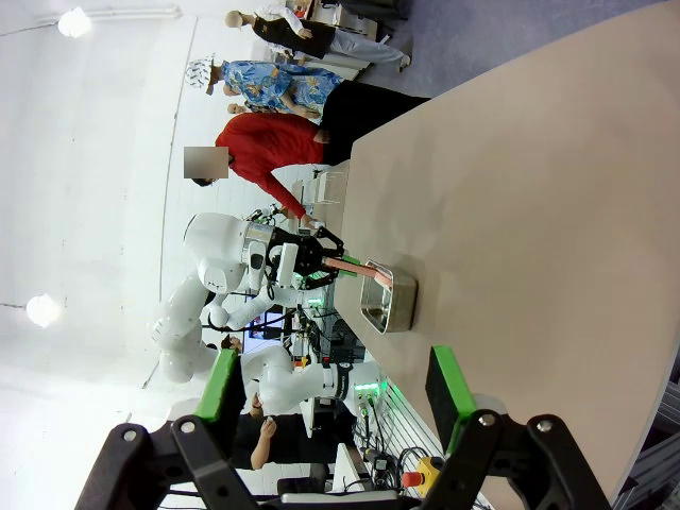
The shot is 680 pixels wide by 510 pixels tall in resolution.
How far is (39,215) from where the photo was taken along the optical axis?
351.7 centimetres

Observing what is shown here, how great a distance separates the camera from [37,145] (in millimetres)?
3402

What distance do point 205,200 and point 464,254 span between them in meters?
3.869

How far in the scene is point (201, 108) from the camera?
3.856m

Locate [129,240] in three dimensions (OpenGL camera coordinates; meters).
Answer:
(-2.398, 0.221, -3.841)

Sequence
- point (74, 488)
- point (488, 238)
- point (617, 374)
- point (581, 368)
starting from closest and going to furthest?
1. point (617, 374)
2. point (581, 368)
3. point (488, 238)
4. point (74, 488)

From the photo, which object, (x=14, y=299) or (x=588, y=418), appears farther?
(x=14, y=299)

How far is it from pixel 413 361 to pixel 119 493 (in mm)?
685

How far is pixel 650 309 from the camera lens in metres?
0.256

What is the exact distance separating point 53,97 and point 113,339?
9.996 ft

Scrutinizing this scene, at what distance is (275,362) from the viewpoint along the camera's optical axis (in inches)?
46.06

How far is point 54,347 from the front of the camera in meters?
3.703

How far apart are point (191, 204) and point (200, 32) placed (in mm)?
2076

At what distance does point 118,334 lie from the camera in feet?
12.793

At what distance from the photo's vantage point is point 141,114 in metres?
3.696

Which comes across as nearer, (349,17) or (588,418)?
(588,418)

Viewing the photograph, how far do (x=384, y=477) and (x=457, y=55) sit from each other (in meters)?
2.464

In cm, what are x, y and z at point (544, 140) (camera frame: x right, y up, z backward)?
(24.7, 14.7, -41.0)

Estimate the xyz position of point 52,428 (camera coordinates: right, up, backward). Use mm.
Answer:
(-2809, -1628, -2680)

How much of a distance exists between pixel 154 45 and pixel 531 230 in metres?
4.725

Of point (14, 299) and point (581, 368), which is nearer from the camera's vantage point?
point (581, 368)

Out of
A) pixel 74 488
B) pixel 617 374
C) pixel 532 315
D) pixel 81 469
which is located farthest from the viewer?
pixel 81 469

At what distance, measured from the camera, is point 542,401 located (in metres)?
0.374
